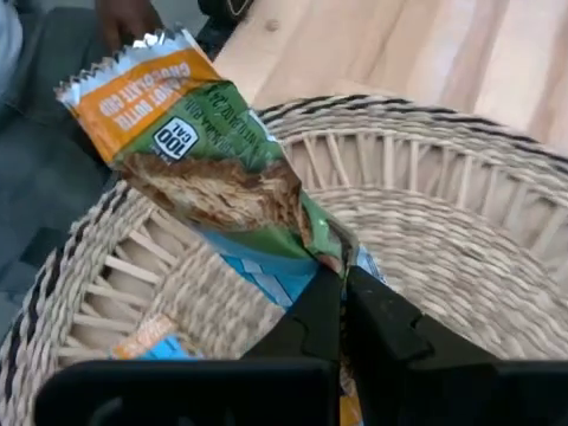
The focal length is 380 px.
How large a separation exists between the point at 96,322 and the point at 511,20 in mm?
357

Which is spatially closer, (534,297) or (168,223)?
(534,297)

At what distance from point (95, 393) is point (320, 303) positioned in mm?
49

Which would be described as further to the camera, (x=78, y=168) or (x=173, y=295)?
(x=78, y=168)

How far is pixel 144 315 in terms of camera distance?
0.222m

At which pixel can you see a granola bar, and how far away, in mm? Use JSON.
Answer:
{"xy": [201, 155], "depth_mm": 100}

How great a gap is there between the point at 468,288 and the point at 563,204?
79 mm

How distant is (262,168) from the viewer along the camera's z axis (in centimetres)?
10.3

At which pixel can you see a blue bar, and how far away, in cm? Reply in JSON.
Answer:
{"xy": [275, 281], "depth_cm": 11.1}

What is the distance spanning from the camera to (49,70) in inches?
25.96

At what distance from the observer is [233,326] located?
0.707ft

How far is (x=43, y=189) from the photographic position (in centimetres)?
60.0

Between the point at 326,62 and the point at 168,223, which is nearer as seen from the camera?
the point at 168,223

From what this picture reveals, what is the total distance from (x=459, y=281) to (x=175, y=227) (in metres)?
0.171

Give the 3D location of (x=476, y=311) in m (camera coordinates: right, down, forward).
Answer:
(0.104, 0.054, 0.202)

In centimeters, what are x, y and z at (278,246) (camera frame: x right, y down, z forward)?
(-0.1, 0.9, 10.3)

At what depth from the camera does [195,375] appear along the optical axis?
35 millimetres

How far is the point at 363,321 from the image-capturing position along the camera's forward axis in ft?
0.260

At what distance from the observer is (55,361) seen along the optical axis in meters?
0.215
